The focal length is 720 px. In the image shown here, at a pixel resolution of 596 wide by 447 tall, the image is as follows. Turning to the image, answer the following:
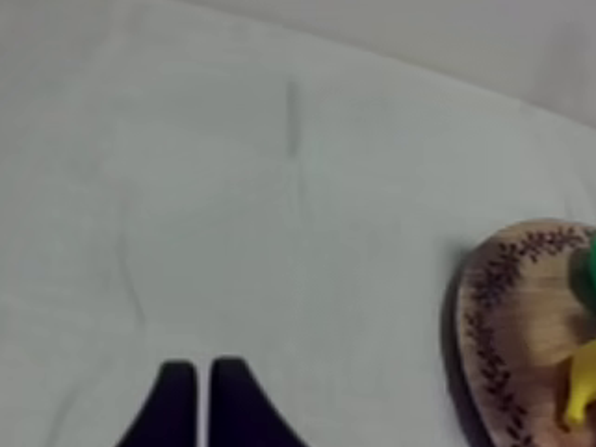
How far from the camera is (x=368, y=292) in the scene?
413 mm

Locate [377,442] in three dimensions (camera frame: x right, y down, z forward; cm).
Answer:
(4.1, 10.7, 34.2)

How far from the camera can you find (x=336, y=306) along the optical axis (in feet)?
1.306

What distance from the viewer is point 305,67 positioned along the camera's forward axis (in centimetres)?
58.3

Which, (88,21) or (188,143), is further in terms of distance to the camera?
(88,21)

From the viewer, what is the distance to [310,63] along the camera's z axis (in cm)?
59.1

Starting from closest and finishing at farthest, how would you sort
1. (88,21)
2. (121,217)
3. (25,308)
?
(25,308)
(121,217)
(88,21)

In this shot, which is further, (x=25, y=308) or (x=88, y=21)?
(x=88, y=21)

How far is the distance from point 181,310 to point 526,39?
45.6cm

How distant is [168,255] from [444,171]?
0.798ft

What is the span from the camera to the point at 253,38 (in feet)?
1.953

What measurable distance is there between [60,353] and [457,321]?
0.225 meters

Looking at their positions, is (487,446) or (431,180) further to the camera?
(431,180)

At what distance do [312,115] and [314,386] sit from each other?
0.239m

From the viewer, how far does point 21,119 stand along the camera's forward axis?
42.5cm

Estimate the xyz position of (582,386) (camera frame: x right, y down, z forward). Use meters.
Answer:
(0.162, 0.089, 0.376)

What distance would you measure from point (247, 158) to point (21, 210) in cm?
15.6

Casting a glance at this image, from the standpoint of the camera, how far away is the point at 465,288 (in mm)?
421

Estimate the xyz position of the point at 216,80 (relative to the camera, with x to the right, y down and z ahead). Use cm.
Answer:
(-5.9, -10.7, 52.6)

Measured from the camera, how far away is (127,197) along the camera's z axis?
40.4 cm

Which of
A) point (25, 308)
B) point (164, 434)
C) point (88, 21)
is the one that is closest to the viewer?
point (164, 434)

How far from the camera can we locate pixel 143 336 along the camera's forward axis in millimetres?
341

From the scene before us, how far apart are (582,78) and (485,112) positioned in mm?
134
